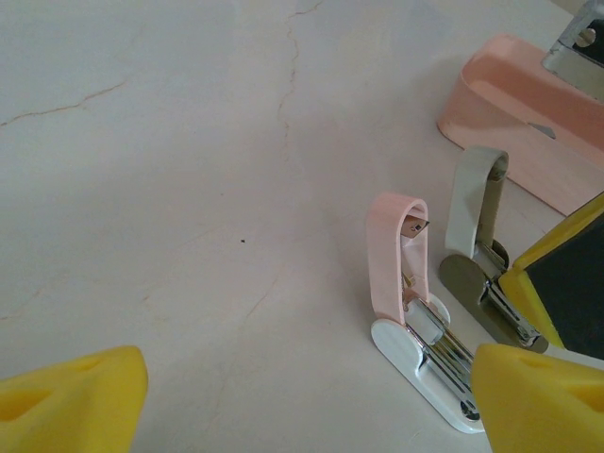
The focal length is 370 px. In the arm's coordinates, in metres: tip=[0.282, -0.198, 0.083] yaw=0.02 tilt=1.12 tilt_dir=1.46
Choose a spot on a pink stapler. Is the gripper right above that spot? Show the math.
Pink stapler: pixel (400, 270)
Spot straight below the gripper: (265, 416)
Gap right in the image ≈ 0.042 m
Gap up in the image ≈ 0.044 m
Image right, in the arm's axes = (cos(yaw), sin(yaw)) = (cos(0.02), sin(0.02)) = (1.000, 0.020)
Image up, in the arm's axes = (-sin(yaw), cos(yaw)) = (-0.020, 1.000)
Move = gap right × image right + gap up × image up = 0.042 × (1.000, 0.020) + 0.044 × (-0.020, 1.000) = (0.041, 0.045) m
Goal = tip + move = (0.282, -0.198) + (0.041, 0.045) = (0.323, -0.153) m
Distance to move = √(0.041² + 0.045²) = 0.061 m
Lined up (within 0.02 m)? 0.061 ≥ 0.02, so no
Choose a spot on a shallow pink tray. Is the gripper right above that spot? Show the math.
Shallow pink tray: pixel (528, 109)
Spot straight below the gripper: (265, 416)
Gap right in the image ≈ 0.230 m
Gap up in the image ≈ 0.263 m
Image right, in the arm's axes = (cos(yaw), sin(yaw)) = (cos(0.02), sin(0.02)) = (1.000, 0.020)
Image up, in the arm's axes = (-sin(yaw), cos(yaw)) = (-0.020, 1.000)
Move = gap right × image right + gap up × image up = 0.230 × (1.000, 0.020) + 0.263 × (-0.020, 1.000) = (0.225, 0.268) m
Goal = tip + move = (0.282, -0.198) + (0.225, 0.268) = (0.507, 0.070) m
Distance to move = √(0.225² + 0.268²) = 0.350 m
Lined up (within 0.02 m)? 0.350 ≥ 0.02, so no
